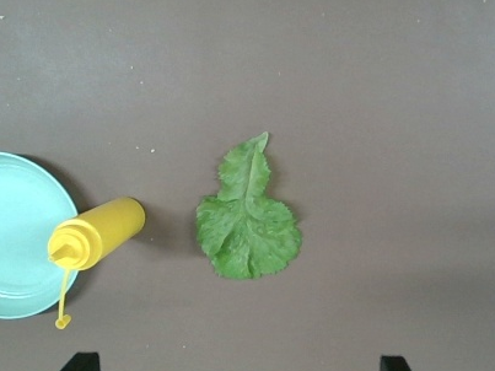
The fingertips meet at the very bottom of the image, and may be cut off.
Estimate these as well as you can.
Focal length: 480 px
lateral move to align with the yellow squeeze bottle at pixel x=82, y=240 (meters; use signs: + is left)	+0.154
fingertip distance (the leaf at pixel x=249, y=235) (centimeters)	38.5
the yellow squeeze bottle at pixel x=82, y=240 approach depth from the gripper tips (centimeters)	24.8
